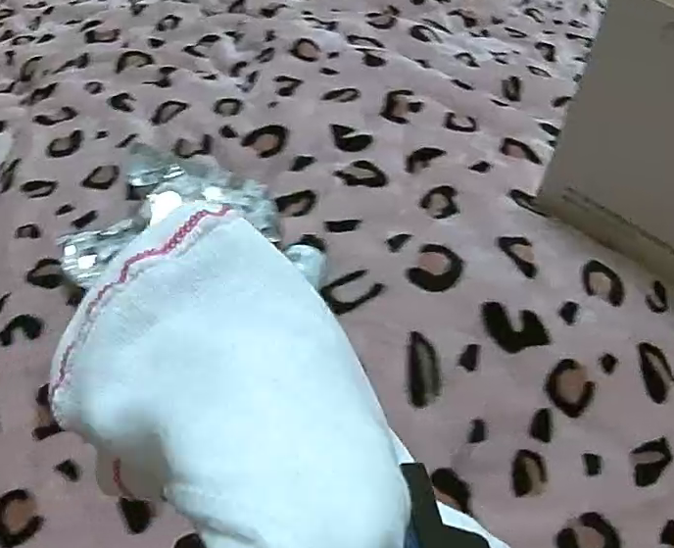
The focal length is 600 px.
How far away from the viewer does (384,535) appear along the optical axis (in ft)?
0.271

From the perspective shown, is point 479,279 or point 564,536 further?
point 479,279

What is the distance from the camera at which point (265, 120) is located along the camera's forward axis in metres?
0.460

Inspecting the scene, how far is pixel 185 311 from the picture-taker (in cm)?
10.8

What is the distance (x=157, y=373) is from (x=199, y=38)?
551 millimetres

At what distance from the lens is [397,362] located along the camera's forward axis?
316mm

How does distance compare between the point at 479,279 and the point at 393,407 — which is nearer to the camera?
the point at 393,407

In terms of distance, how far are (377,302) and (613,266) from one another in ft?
0.522

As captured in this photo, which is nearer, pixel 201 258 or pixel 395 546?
pixel 395 546

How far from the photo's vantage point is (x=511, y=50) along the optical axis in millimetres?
578

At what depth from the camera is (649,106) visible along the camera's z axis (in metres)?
0.300

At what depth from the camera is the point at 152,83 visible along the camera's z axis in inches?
20.05

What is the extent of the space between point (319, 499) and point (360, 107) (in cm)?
42.9

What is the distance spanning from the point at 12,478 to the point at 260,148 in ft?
0.926

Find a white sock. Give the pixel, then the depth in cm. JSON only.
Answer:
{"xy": [241, 417], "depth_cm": 9.1}

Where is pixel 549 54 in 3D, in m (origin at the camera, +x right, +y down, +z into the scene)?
(0.222, -0.234, 0.578)

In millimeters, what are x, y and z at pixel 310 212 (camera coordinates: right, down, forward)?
(-18, -40, 393)

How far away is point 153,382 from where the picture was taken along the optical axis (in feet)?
0.324
